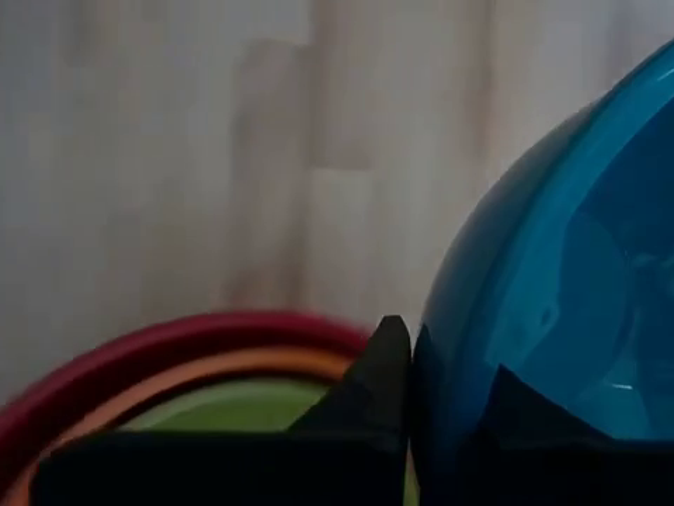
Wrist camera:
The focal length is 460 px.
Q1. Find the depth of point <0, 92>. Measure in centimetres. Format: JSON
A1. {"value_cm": 26.1}

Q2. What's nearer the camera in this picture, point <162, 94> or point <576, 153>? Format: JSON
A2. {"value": "point <576, 153>"}

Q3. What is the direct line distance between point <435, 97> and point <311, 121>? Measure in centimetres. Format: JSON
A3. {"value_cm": 9.7}

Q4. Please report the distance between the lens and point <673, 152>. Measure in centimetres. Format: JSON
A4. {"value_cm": 10.9}

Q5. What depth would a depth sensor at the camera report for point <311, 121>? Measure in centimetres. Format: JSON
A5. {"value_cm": 30.8}

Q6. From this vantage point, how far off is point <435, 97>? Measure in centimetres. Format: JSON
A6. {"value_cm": 33.1}

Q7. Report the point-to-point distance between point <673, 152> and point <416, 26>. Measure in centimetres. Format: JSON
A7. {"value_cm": 25.7}

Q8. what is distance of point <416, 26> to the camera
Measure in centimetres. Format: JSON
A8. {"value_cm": 32.5}

